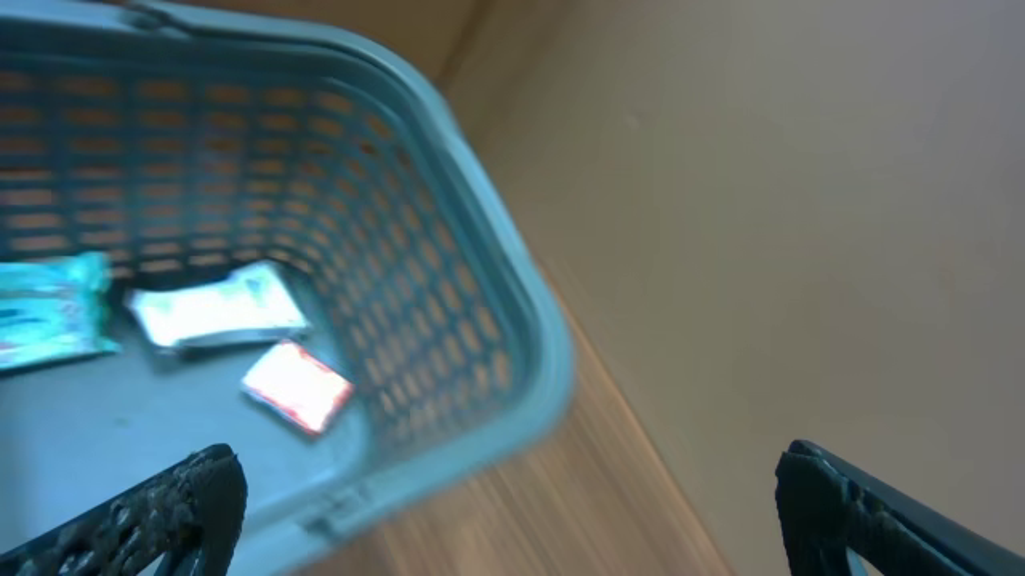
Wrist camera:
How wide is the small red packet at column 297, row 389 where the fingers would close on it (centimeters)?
around 5.5 centimeters

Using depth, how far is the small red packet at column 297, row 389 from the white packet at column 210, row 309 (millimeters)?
around 99 millimeters

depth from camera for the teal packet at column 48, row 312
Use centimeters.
around 36.6 centimeters

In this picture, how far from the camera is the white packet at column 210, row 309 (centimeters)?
around 43.5 centimeters

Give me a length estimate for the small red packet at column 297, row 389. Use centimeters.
around 8.0 centimeters

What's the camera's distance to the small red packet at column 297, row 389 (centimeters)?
around 44.3 centimeters

